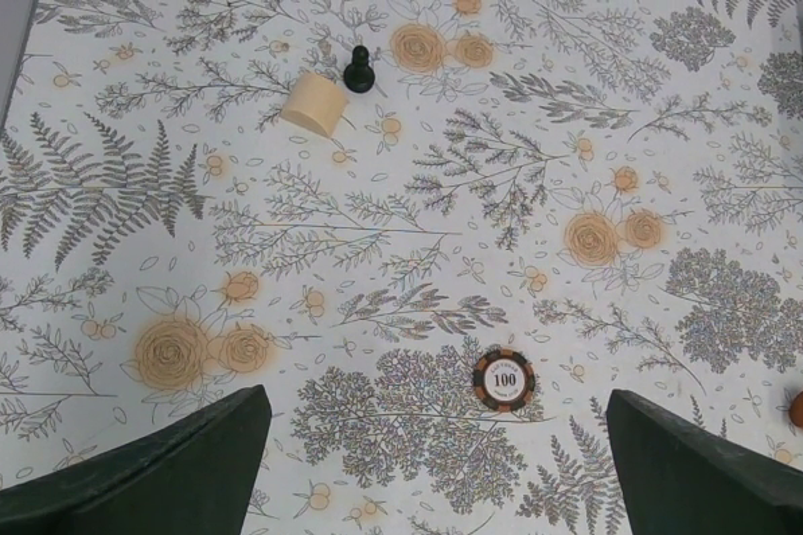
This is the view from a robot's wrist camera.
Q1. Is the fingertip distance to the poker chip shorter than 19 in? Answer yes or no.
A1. Yes

